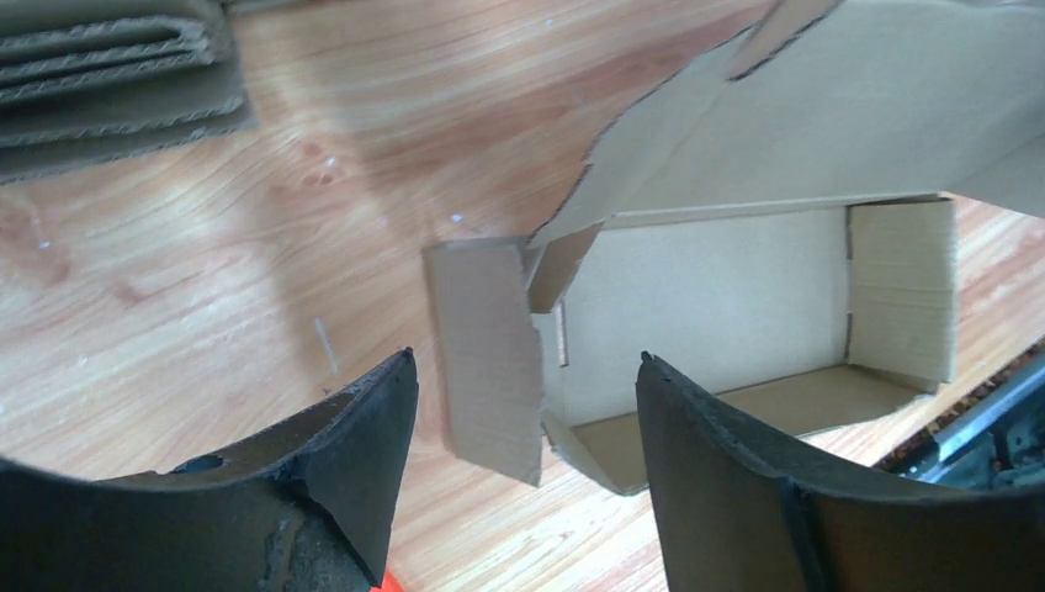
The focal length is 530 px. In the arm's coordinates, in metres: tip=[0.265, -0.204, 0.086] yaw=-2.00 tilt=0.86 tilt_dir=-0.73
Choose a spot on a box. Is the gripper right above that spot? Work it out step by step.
Box: at (742, 249)
Spot straight below the gripper: (491, 342)
Error right in the image ~ 0.141 m
Error up in the image ~ 0.035 m
Image right, in the arm's axes = (cos(yaw), sin(yaw)) = (cos(-2.00), sin(-2.00)) = (-0.416, -0.909)
Image up, in the arm's axes = (-sin(yaw), cos(yaw)) = (0.909, -0.416)
Move = error right * image right + error up * image up = 0.141 * (-0.416, -0.909) + 0.035 * (0.909, -0.416) = (-0.027, -0.143) m
Goal = tip + move = (0.265, -0.204) + (-0.027, -0.143) = (0.238, -0.347) m
Length of the move = sqrt((-0.027)**2 + (-0.143)**2) = 0.146 m
Lined up (within 0.02 m)? 0.146 >= 0.02, so no
